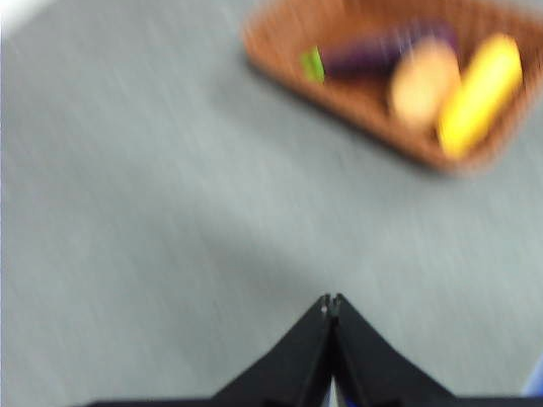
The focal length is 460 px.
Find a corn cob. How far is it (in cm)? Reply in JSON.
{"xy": [481, 92], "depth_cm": 43.9}
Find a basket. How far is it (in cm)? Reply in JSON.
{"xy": [294, 69], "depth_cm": 47.7}
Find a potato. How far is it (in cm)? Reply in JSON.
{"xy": [423, 82], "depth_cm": 45.0}
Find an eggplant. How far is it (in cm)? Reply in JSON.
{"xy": [380, 49], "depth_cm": 49.4}
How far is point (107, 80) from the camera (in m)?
0.57
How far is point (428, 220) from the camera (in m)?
0.45
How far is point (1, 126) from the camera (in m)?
0.56
